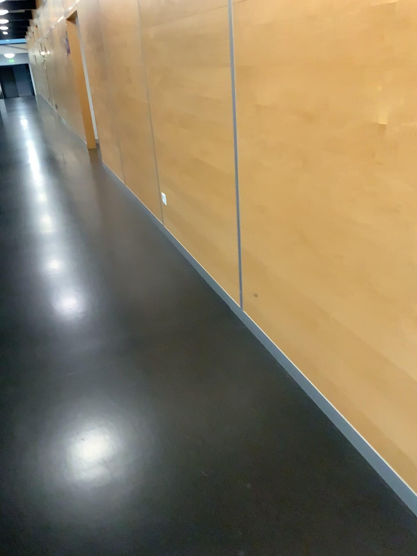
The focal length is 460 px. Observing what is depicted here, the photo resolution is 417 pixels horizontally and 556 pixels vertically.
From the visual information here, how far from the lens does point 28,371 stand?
231 cm

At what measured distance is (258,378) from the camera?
2.16m

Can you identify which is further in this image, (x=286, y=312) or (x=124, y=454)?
(x=286, y=312)

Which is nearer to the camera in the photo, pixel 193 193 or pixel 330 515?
pixel 330 515

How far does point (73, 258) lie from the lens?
3.63m

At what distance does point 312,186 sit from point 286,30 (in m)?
0.55

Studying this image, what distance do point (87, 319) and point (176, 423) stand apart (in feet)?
3.51

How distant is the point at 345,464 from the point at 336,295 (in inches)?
24.4

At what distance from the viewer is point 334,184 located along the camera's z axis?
1529 millimetres

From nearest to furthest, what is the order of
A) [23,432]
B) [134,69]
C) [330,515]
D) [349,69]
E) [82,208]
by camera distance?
[349,69]
[330,515]
[23,432]
[134,69]
[82,208]

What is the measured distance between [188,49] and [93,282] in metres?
1.61

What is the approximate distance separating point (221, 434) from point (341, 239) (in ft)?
2.98

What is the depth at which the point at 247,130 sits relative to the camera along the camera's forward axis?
2055mm

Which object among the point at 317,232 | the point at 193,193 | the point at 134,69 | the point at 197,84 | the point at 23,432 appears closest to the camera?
the point at 317,232

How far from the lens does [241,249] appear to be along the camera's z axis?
244 cm

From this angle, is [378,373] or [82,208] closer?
[378,373]

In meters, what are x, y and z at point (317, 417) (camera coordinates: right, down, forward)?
(0.45, 0.60, 1.89)

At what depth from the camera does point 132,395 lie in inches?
82.7

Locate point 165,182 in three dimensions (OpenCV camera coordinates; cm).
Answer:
(-33, -70, 361)

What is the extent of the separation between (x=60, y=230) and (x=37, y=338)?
75.0 inches

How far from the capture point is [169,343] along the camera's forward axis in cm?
248

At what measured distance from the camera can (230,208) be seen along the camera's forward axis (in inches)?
96.2

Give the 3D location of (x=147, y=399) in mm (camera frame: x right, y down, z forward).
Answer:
(-269, 573, 2068)
